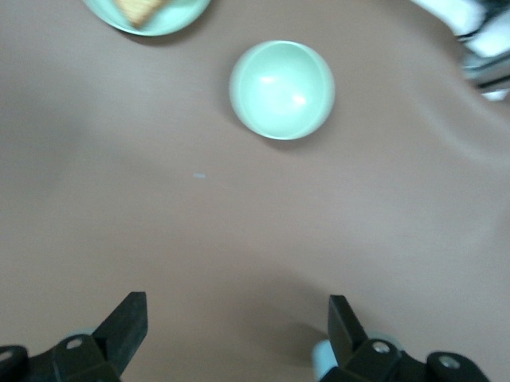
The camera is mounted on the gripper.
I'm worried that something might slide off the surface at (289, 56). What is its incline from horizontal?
49°
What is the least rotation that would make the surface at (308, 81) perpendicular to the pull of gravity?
36°
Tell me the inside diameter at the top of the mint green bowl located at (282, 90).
5.0 inches
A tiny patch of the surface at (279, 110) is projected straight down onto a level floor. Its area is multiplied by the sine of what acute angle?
85°
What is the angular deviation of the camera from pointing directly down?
5°
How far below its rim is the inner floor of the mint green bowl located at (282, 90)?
1.5 inches
